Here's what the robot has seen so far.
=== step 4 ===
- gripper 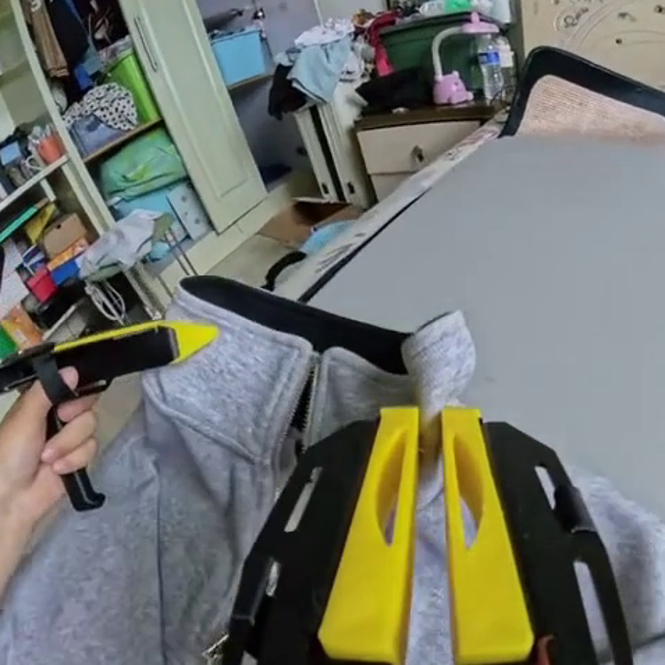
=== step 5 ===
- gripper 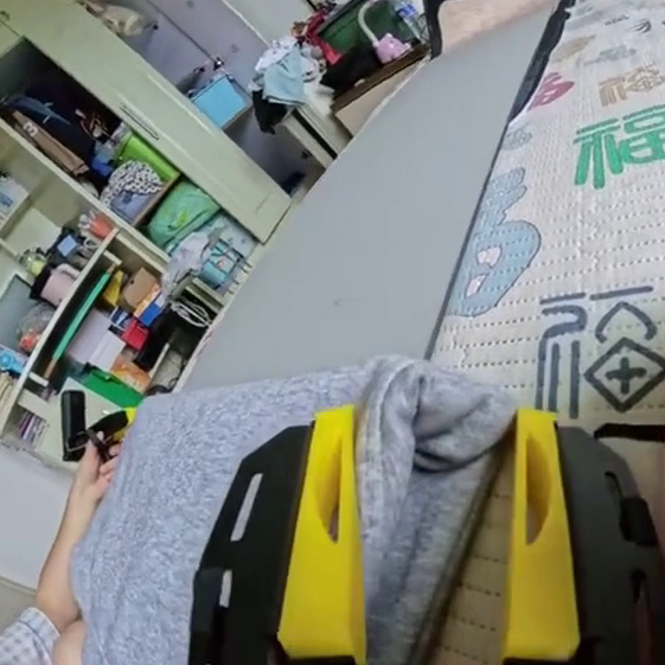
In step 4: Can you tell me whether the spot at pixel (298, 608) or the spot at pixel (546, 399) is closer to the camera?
the spot at pixel (298, 608)

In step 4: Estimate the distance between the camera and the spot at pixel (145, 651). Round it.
approx. 24cm

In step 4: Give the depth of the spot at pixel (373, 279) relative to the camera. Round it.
approx. 56cm

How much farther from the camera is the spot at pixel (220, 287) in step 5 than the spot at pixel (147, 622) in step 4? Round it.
247cm

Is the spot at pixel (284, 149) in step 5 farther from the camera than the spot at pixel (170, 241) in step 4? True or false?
true

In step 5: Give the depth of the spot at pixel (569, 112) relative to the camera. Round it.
approx. 35cm

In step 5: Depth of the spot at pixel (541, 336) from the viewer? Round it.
approx. 20cm

